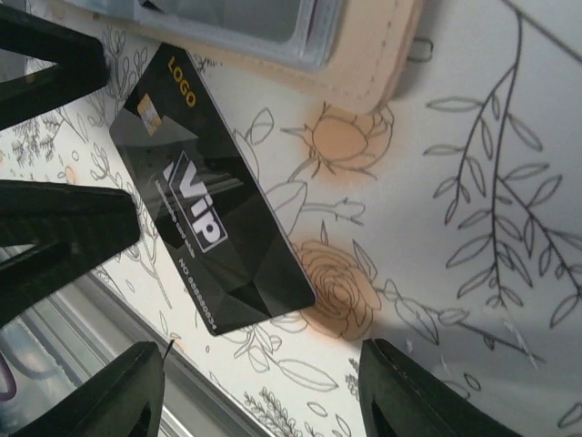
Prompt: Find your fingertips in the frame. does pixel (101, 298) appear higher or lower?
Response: higher

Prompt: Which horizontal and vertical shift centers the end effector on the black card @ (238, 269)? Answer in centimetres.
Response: 0.9 to the left; 0.8 up

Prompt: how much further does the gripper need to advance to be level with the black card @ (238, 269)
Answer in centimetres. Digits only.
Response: 2.9

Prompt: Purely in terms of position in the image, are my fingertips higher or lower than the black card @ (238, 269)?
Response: lower

